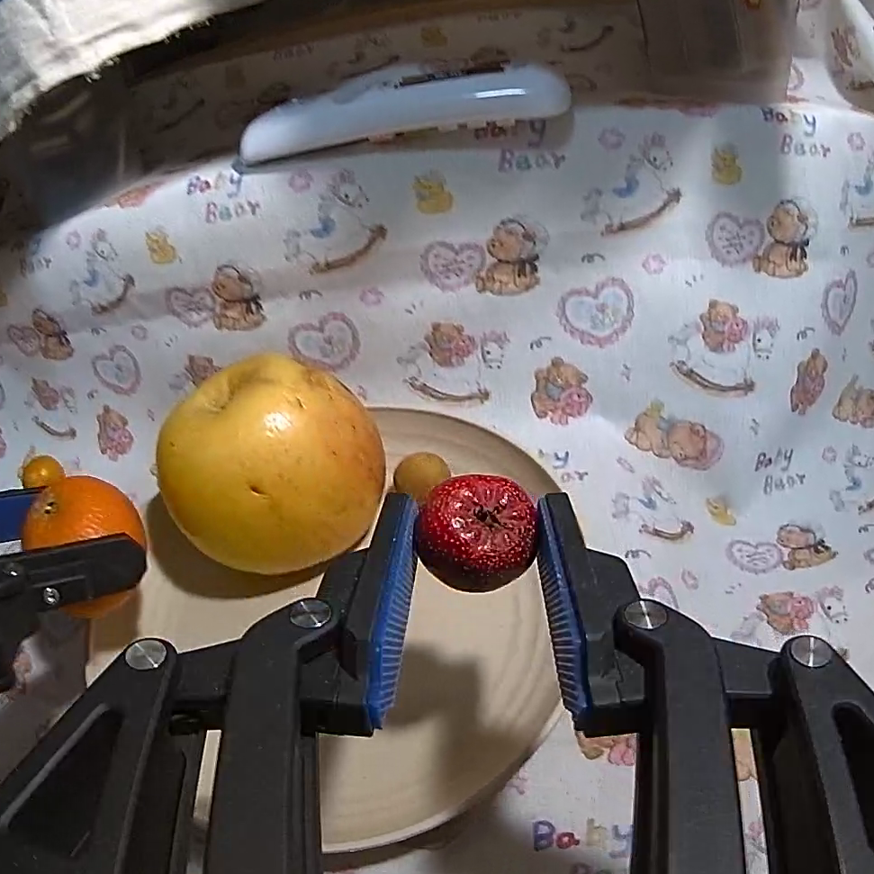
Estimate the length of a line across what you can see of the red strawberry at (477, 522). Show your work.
Actual size ≈ 2.5 cm
Endpoints: (475, 593), (479, 474)
Size in the image = √((479 - 475)² + (593 - 474)²) = 119 px
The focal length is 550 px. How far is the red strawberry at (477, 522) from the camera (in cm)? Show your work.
Distance = focal length · actual size / size in the image = 550 · 2.5 / 119 = 11.6 cm
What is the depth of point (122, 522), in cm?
15.3
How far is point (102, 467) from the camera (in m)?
0.279
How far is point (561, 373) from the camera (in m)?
0.269
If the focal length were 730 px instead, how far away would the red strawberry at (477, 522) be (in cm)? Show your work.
Distance = focal length · actual size / size in the image = 730 · 2.5 / 119 = 15.3 cm
